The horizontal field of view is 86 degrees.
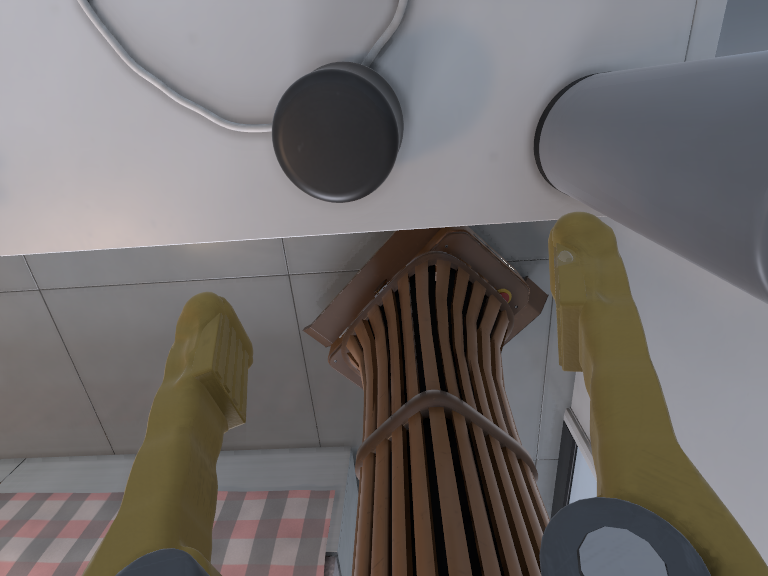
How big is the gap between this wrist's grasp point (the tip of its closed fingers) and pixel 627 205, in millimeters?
111

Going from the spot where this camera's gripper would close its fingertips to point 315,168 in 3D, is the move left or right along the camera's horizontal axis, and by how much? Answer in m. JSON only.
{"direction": "left", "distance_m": 0.038}

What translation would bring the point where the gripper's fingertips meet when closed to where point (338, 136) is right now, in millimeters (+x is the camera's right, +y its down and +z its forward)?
(-25, -80, 80)

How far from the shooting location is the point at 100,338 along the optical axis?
4.515 feet

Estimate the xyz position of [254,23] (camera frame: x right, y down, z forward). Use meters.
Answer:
(-0.080, -0.163, 0.255)

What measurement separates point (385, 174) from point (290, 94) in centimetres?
6.2

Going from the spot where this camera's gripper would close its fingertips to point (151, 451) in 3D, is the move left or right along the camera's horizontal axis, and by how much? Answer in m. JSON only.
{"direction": "left", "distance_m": 0.050}

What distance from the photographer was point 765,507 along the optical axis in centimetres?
64.8

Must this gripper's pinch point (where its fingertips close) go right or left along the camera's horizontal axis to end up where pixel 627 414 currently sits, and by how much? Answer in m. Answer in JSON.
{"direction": "right", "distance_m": 0.038}

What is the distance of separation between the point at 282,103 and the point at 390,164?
63 mm

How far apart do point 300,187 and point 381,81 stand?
8.1 cm

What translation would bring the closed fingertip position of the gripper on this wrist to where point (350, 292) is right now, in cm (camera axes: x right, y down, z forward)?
(-9.3, 1.2, 99.7)

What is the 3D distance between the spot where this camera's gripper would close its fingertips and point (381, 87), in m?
0.14

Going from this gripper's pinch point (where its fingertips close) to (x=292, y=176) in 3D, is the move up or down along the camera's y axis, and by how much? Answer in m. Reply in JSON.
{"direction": "up", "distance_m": 0.062}

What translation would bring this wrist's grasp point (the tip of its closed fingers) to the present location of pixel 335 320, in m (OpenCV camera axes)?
(-0.138, 0.091, 1.033)

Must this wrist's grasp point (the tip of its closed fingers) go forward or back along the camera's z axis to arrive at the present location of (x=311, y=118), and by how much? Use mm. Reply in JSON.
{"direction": "forward", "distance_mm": 76}

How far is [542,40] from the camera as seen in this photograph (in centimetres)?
25.5

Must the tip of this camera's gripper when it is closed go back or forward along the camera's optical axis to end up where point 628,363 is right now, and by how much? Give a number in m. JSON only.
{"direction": "back", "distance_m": 0.060}

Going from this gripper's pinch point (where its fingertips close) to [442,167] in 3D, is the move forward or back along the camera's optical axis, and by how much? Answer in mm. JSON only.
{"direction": "forward", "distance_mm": 152}

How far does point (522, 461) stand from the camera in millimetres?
654
